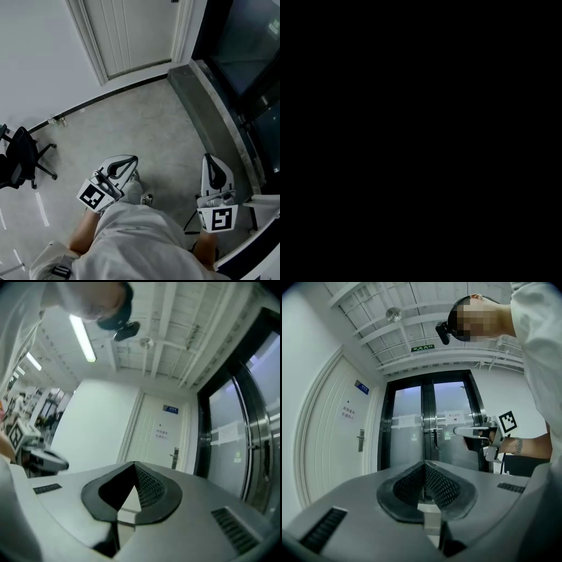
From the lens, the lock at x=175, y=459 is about one hundred seventeen centimetres away.
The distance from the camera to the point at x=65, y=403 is two hundred twenty-seven centimetres.
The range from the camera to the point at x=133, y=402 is one hundred thirty-seven centimetres.
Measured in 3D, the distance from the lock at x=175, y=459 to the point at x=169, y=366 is one hundred sixty-six centimetres.
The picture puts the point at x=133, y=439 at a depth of one hundred twenty-four centimetres.
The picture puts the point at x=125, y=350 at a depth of one hundred twenty-six centimetres.
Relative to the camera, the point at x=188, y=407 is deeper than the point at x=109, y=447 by twenty-four centimetres.
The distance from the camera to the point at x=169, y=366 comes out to one hundred thirty-eight centimetres.
